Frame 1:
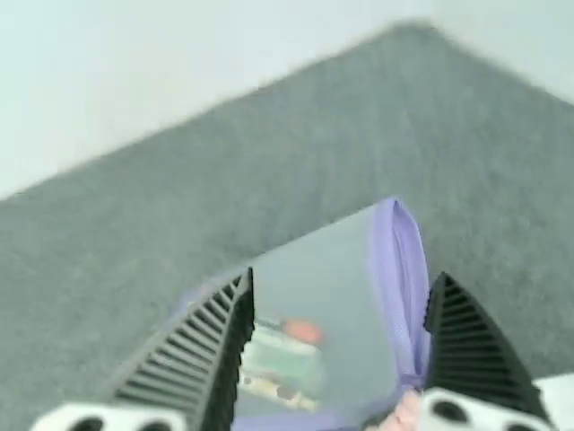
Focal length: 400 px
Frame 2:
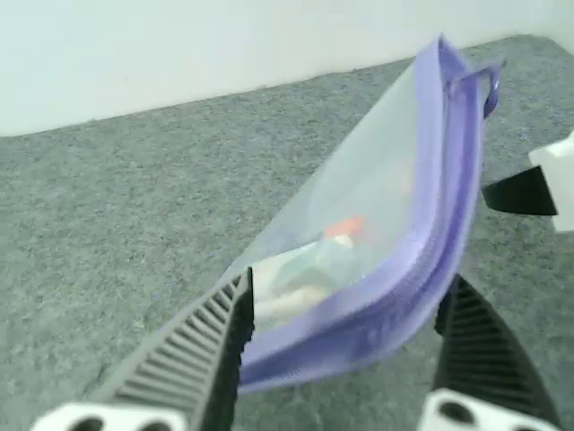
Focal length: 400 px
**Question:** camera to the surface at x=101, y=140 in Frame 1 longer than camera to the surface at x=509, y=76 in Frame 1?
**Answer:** no

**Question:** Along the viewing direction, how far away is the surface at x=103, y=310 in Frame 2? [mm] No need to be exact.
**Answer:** 294 mm

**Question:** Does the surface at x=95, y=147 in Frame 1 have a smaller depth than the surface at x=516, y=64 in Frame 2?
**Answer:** yes

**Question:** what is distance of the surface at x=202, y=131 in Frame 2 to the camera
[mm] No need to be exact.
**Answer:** 456 mm

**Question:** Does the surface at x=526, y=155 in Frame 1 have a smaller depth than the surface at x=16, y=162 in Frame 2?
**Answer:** no

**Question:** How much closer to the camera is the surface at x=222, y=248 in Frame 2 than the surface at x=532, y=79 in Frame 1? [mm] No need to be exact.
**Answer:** 240 mm

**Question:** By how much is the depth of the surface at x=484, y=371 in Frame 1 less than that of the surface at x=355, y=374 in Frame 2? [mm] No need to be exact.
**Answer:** 181 mm

